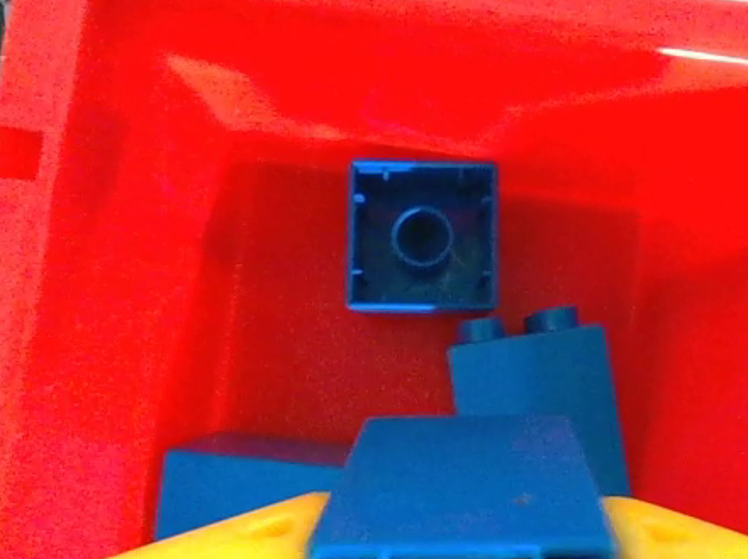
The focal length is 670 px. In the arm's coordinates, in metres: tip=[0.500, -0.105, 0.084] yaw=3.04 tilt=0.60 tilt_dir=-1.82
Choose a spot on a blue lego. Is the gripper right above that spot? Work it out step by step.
Blue lego: at (460, 547)
Spot straight below the gripper: (470, 530)
Error right in the picture ≈ -0.004 m
Error up in the picture ≈ 0.006 m (measured parallel to the ground, though from here the point appears below the landing spot)
Picture right, in the arm's axes = (cos(yaw), sin(yaw)) = (cos(3.04), sin(3.04)) = (-0.995, 0.101)
Picture up, in the arm's axes = (-sin(yaw), cos(yaw)) = (-0.101, -0.995)
Move = error right × picture right + error up × picture up = -0.004 × (-0.995, 0.101) + 0.006 × (-0.101, -0.995) = (0.003, -0.006) m
Target = tip + move = (0.500, -0.105) + (0.003, -0.006) = (0.503, -0.111) m
Distance to move = √(0.003² + (-0.006)²) = 0.007 m
Lined up (within 0.02 m)? 0.007 < 0.02, so yes
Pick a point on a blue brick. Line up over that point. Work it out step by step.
Blue brick: at (219, 478)
Spot straight below the gripper: (470, 530)
Error right in the picture ≈ -0.045 m
Error up in the picture ≈ 0.002 m
Picture right, in the arm's axes = (cos(yaw), sin(yaw)) = (cos(3.04), sin(3.04)) = (-0.995, 0.101)
Picture up, in the arm's axes = (-sin(yaw), cos(yaw)) = (-0.101, -0.995)
Move = error right × picture right + error up × picture up = -0.045 × (-0.995, 0.101) + 0.002 × (-0.101, -0.995) = (0.045, -0.007) m
Target = tip + move = (0.500, -0.105) + (0.045, -0.007) = (0.545, -0.112) m
Distance to move = √(0.045² + (-0.007)²) = 0.046 m
Lined up before the move (within 0.02 m)? 0.046 ≥ 0.02, so no
